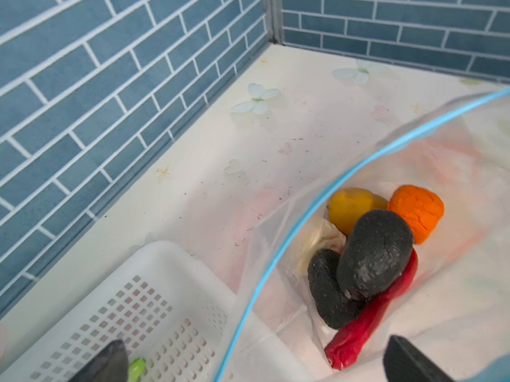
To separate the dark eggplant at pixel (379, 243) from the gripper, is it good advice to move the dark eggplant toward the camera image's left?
no
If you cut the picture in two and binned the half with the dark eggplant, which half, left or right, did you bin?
right
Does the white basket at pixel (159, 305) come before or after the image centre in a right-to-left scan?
after
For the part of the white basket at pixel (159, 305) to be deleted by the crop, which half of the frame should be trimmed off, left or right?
left
